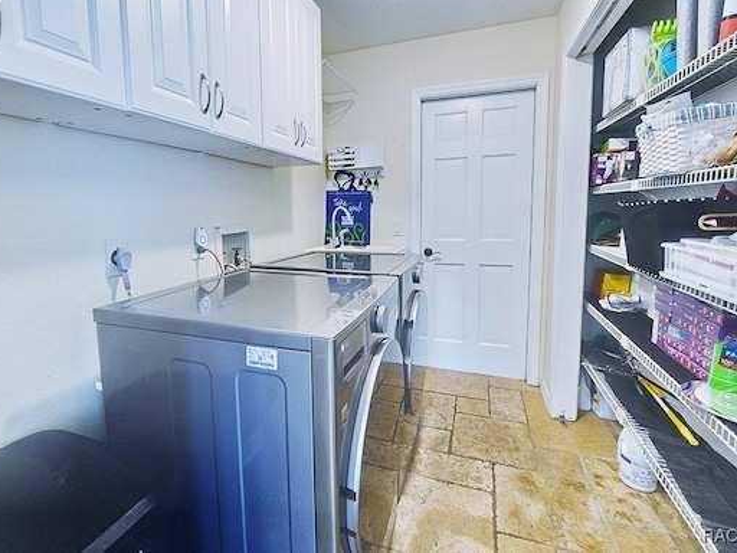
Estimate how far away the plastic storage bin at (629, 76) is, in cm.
150.1
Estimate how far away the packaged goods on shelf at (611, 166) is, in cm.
173.6
